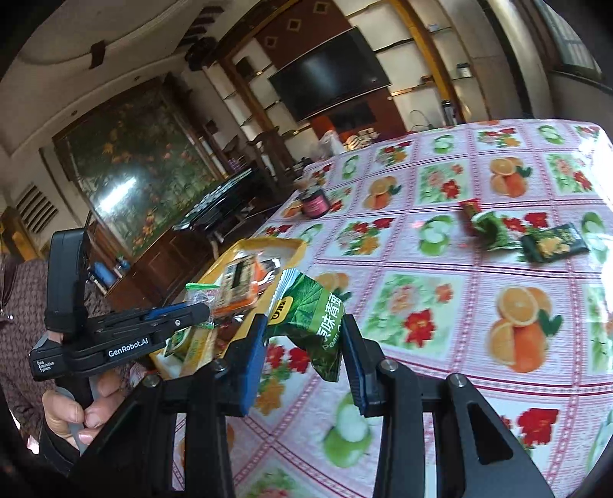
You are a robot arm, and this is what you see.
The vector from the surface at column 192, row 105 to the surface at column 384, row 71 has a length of 282 centimetres.
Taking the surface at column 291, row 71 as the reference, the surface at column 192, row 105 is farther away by 86 centimetres.
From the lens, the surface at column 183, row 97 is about 266 centimetres away.
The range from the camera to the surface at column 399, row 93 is 169 centimetres.
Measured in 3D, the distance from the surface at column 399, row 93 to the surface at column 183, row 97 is 306 centimetres.
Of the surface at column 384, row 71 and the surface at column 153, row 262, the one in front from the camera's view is the surface at column 384, row 71.
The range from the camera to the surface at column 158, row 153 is 251 centimetres.
